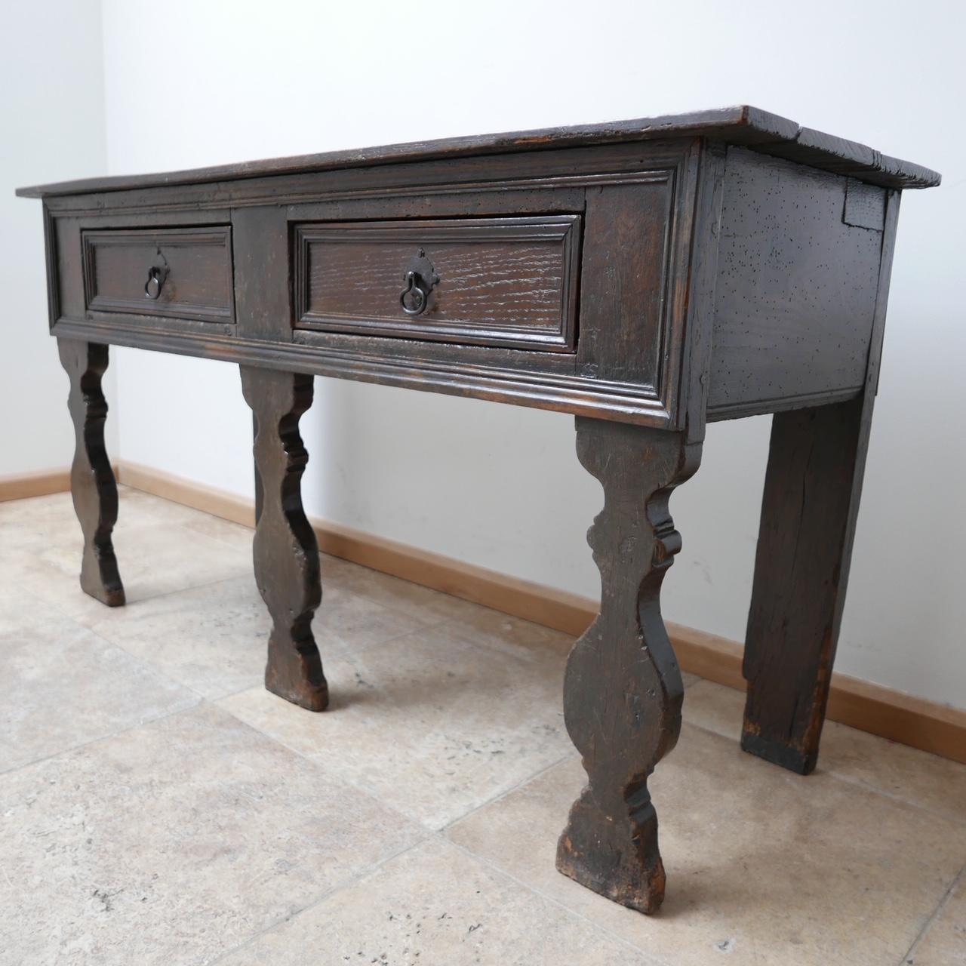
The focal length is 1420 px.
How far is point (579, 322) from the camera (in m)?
1.654
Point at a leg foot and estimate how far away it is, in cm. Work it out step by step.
Position in the image: (626, 665)
Edge pixels: (614, 900), (638, 429)
Apparent size = √((638 − 614)² + (900 − 429)²) = 472 px
Real size ≈ 56.1 cm
Distance = focal length × real size / apparent size = 1420 × 56.1 / 472 = 168.8 cm
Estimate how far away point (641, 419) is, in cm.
159.8
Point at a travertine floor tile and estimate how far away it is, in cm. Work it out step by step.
Position in the image: (428, 723)
Edge pixels: (223, 706), (561, 720)
Apparent size = √((561 − 223)² + (720 − 706)²) = 338 px
Real size ≈ 52.8 cm
Distance = focal length × real size / apparent size = 1420 × 52.8 / 338 = 221.8 cm
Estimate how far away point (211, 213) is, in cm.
214.7
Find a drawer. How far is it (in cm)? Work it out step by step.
Position in the image: (441, 280)
Edge pixels: (295, 275), (576, 284)
Apparent size = √((576 − 295)² + (284 − 275)²) = 281 px
Real size ≈ 35.4 cm
Distance = focal length × real size / apparent size = 1420 × 35.4 / 281 = 178.9 cm
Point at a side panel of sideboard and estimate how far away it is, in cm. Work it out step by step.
Position in the image: (793, 286)
Edge pixels: (776, 410), (807, 168)
Apparent size = √((807 − 776)² + (410 − 168)²) = 244 px
Real size ≈ 29.5 cm
Distance = focal length × real size / apparent size = 1420 × 29.5 / 244 = 171.7 cm
